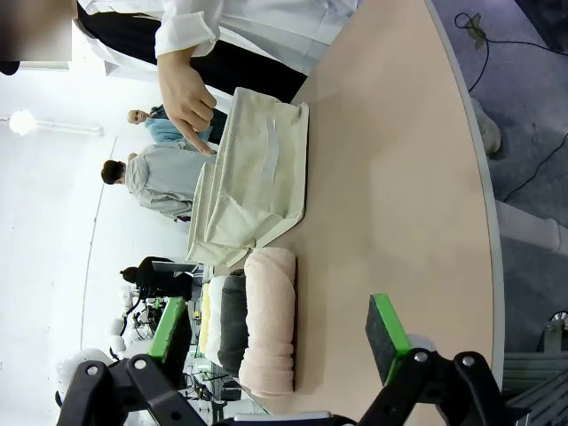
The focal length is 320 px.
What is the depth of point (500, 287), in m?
0.176
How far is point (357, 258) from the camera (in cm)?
34.1
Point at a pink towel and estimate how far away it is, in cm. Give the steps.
Position in the image: (267, 318)
Endpoints: (247, 321), (293, 323)
Apparent size = √((293 − 247)² + (323 − 321)²) = 46 px
Physical size ≈ 6.6 cm
Depth = focal length × physical size ÷ apparent size = 320 × 6.6 ÷ 46 = 45.9 cm
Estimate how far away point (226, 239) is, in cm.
61.7
